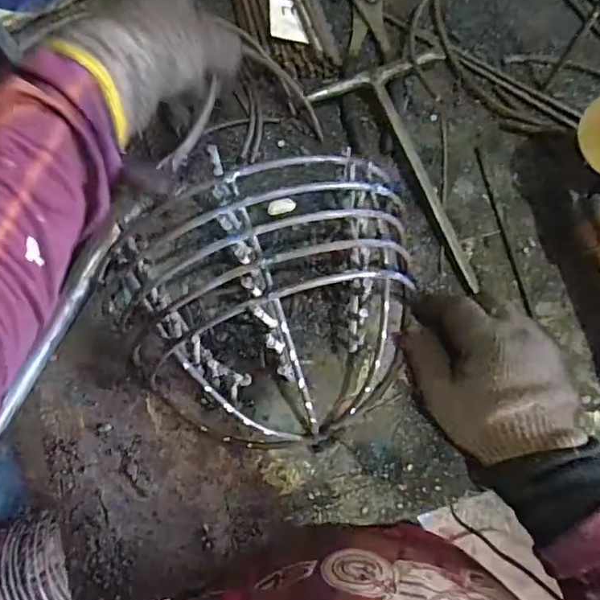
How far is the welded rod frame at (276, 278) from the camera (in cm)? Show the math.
Edge pixels: (99, 280), (415, 280)
Real span ≈ 23.0 cm
Apparent span = 415 − 99 = 316 px
Focal length ≈ 520 px
Distance = focal length × real span / apparent span = 520 × 23.0 / 316 = 37.8 cm
